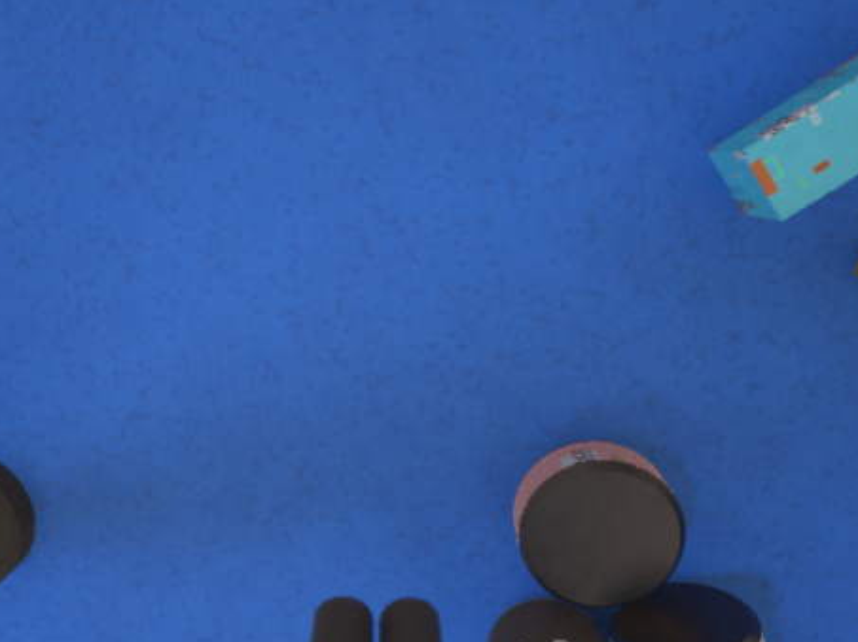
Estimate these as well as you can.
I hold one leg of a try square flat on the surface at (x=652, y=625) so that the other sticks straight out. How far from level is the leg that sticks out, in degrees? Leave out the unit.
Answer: 0
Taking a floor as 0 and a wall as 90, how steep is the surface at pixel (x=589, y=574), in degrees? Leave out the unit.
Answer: 0
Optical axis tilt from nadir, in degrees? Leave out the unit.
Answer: 12
